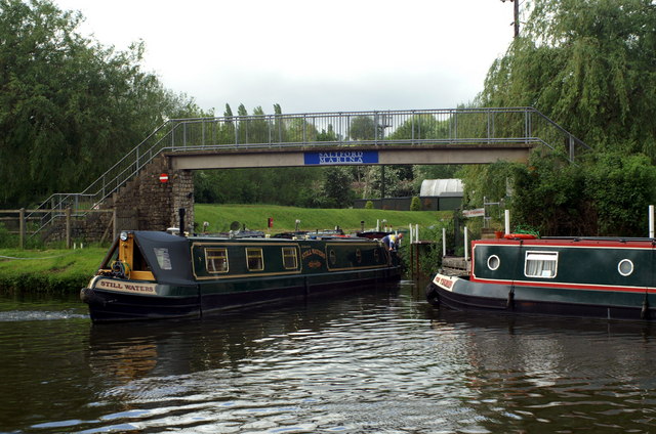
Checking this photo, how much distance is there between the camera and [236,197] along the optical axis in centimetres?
6369

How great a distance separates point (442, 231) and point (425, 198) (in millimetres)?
40832

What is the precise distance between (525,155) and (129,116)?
64.3 ft

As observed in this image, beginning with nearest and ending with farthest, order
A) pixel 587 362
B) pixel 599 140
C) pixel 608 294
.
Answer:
1. pixel 587 362
2. pixel 608 294
3. pixel 599 140

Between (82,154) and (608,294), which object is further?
(82,154)

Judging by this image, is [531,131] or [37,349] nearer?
[37,349]

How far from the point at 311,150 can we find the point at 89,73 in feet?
40.1

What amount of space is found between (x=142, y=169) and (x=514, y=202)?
1657cm

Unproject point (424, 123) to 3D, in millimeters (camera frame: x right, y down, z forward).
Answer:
(4207, -4073, 32625)

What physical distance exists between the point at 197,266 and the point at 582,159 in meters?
16.4

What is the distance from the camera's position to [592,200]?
25328mm

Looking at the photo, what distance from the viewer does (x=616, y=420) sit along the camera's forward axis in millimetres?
8969

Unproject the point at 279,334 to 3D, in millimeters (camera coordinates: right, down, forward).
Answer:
(-1029, 2480, 15875)

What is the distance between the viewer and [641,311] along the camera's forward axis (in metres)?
16.6

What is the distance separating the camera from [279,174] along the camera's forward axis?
2904 inches

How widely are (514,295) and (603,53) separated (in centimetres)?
1480

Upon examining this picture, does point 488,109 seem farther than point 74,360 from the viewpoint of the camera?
Yes

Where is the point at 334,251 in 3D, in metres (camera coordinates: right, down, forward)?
(0.23, 1.17, 25.64)

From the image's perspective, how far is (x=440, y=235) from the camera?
2984 centimetres

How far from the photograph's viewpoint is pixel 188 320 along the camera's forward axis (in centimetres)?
1775

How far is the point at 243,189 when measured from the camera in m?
65.7

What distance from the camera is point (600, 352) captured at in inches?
525

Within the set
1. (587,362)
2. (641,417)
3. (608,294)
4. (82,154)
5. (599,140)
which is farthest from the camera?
(82,154)
